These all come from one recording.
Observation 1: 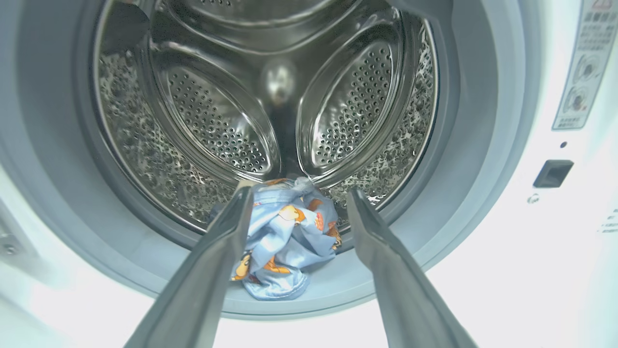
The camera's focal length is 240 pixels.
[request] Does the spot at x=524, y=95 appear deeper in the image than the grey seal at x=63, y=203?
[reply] Nope
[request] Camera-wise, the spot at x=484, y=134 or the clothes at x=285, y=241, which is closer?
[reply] The spot at x=484, y=134
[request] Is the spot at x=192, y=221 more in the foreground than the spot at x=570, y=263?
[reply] Nope
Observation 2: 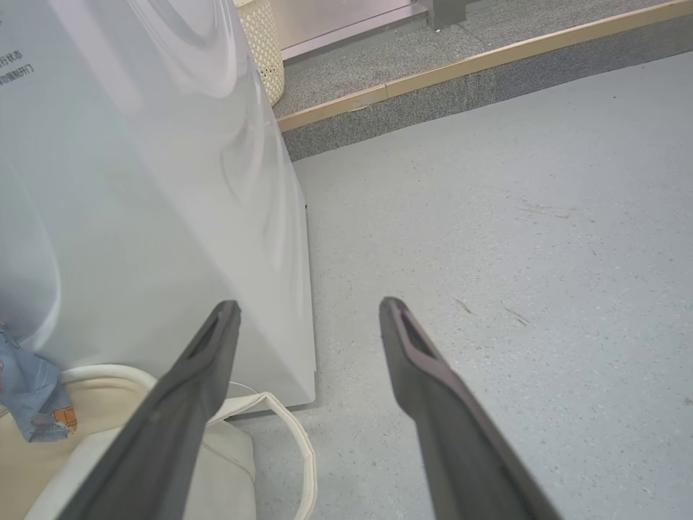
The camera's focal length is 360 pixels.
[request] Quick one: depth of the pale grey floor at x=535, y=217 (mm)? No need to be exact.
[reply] Around 634 mm
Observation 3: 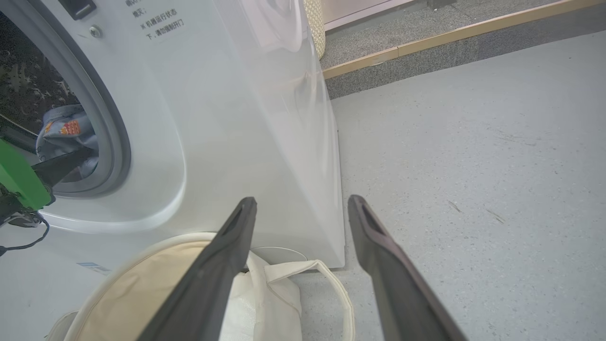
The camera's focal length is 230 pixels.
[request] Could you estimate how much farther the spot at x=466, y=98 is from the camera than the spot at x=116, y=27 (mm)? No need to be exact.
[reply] Around 492 mm
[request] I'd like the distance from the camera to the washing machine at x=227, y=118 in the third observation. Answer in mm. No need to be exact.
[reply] Around 198 mm
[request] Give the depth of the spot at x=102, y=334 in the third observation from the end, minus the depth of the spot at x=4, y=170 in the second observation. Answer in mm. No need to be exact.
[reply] 29 mm
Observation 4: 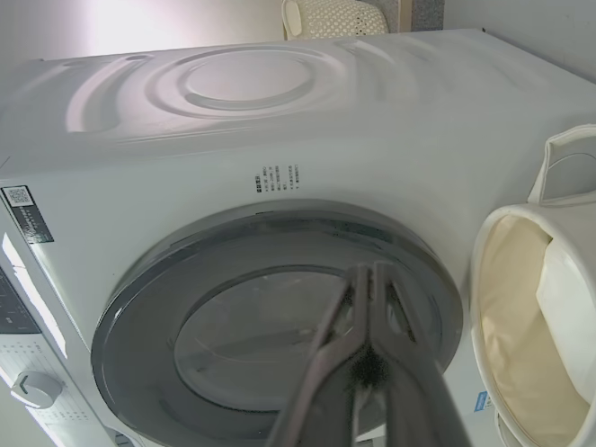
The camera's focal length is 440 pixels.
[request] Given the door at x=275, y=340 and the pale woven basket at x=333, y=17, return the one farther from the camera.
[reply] The pale woven basket
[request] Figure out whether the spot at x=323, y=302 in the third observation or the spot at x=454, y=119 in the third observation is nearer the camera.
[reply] The spot at x=323, y=302 in the third observation
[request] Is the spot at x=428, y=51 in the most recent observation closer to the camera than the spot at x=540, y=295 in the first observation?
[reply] Nope
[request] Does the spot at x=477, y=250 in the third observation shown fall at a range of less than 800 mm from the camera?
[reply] Yep
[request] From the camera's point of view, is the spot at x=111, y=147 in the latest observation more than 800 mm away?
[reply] Nope
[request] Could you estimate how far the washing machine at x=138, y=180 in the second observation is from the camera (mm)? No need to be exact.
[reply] Around 194 mm
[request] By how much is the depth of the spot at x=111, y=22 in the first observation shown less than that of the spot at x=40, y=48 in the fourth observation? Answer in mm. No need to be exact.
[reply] 1056 mm
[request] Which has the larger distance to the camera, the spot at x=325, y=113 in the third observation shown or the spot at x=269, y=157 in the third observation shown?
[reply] The spot at x=325, y=113 in the third observation shown
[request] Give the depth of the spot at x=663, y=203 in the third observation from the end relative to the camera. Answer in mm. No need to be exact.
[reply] Around 602 mm
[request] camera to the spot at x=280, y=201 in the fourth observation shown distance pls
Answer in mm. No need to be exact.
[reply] Around 496 mm
